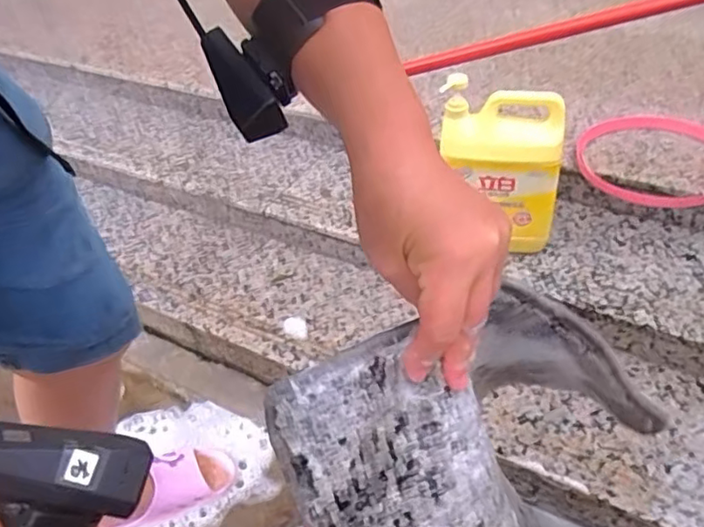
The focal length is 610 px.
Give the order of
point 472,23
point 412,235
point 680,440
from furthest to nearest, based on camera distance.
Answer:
point 472,23 > point 680,440 > point 412,235

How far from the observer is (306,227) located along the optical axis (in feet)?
3.63

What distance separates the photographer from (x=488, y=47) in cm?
148.9

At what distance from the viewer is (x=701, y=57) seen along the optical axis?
1.26 metres

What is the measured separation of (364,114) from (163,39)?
1.41 m

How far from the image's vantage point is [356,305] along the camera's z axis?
103.3 cm

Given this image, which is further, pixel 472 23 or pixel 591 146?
pixel 472 23

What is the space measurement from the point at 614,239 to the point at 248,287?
62.1cm

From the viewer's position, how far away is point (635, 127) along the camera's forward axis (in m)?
1.08

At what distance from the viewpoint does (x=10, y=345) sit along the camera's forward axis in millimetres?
548

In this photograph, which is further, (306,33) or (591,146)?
(591,146)

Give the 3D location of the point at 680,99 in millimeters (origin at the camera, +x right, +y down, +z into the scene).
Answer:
(616, -308, 1147)

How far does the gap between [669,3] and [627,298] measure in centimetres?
97.6

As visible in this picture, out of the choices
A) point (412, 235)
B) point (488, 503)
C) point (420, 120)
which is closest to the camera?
point (412, 235)

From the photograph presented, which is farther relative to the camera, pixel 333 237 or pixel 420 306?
pixel 333 237

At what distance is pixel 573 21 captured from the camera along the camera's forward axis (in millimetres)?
1494

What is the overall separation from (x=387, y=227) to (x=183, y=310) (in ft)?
2.68

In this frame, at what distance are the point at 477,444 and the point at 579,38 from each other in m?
1.23

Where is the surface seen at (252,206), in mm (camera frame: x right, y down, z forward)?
(-187, -106, 1161)

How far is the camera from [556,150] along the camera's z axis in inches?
33.73

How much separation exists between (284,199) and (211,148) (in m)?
0.26

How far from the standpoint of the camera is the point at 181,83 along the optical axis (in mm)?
1394

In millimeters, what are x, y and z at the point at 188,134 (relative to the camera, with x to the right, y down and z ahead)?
(-358, -283, 1356)
